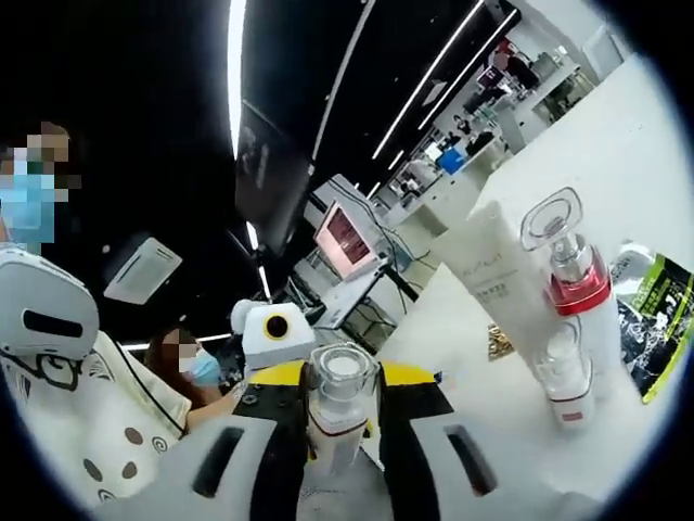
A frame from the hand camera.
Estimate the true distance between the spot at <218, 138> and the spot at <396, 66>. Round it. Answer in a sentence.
In the real scene, the spot at <218, 138> and the spot at <396, 66> are separated by 3.0 meters, point to point.
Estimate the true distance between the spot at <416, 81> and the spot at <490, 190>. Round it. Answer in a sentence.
In the real scene, the spot at <416, 81> and the spot at <490, 190> are separated by 4.1 meters, point to point.
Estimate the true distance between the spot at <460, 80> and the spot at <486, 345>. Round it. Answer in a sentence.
In the real scene, the spot at <460, 80> and the spot at <486, 345> are separated by 5.6 meters, point to point.
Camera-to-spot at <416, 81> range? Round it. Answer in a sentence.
From where the picture was taken, the spot at <416, 81> is about 3.3 meters away.
